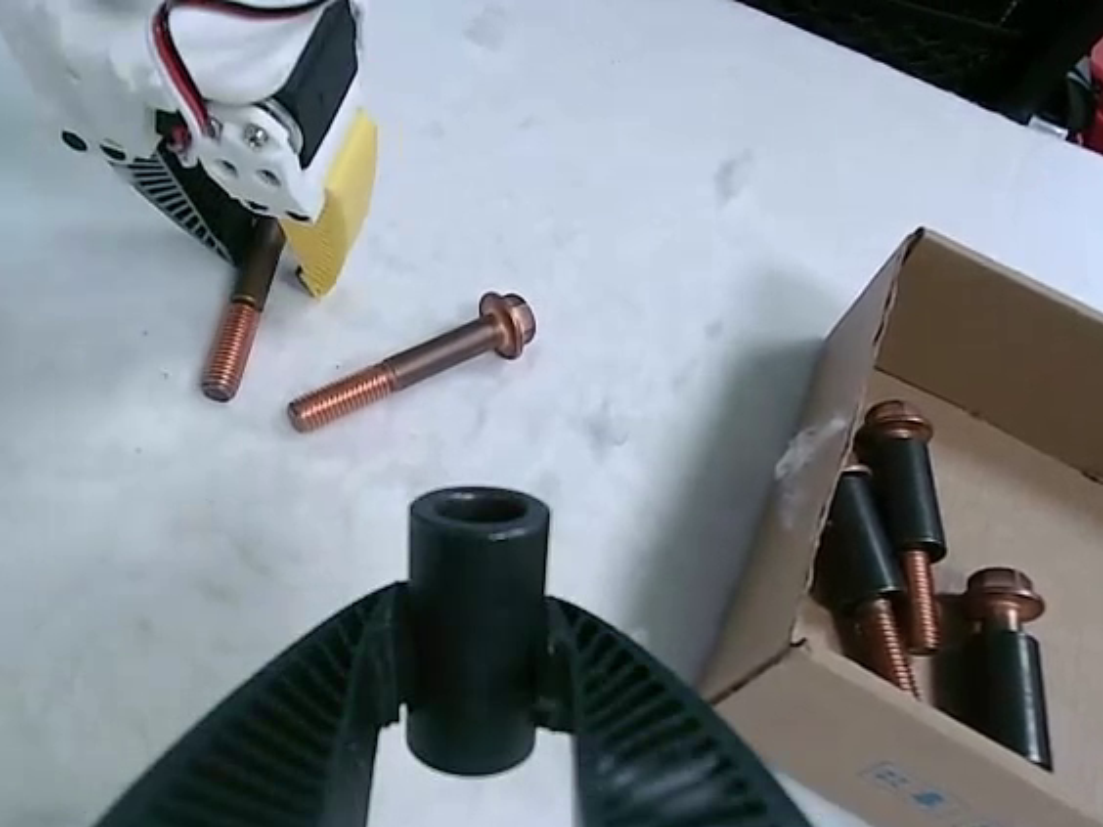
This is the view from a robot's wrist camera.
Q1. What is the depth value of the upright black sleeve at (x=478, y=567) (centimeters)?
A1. Around 12 cm

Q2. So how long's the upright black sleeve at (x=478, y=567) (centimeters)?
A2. Around 4 cm

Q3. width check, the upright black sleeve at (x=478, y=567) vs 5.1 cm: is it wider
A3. No

